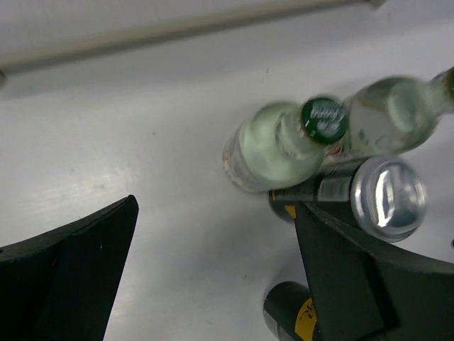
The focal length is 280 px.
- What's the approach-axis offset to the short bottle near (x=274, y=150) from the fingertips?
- About 4.5 cm
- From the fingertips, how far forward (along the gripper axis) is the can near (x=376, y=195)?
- About 1.5 cm
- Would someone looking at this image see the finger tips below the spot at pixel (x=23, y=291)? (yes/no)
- No
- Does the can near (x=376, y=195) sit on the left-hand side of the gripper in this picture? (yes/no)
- No
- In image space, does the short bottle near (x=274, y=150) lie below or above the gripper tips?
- Above
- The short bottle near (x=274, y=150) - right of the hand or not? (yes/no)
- Yes
